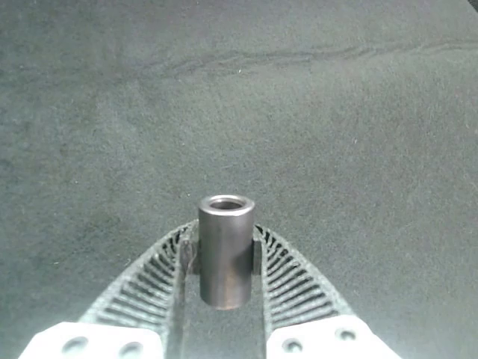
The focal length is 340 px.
I'm wondering whether the held sleeve @ (225, 250) is less wide than 0.03 meters. Write 1 for yes and 0 for no. 1
How far off is the held sleeve @ (225, 250) from whoever took this picture, in m? 0.116 meters.
Let me know the length of the held sleeve @ (225, 250). [m] 0.041 meters.
